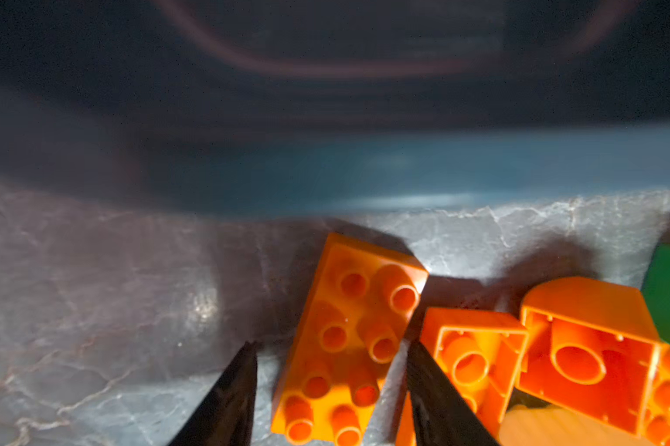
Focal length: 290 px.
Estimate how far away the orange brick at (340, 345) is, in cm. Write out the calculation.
Physical size ≈ 2.8 cm
Edge pixels: (297, 331), (390, 362)
Size in pixels = √((390 - 297)² + (362 - 331)²) = 98 px
Depth = focal length × physical size / size in pixels = 290 × 2.8 / 98 = 8.3 cm
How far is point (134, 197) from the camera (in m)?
0.082
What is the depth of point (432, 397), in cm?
7.2
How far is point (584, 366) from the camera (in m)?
0.095
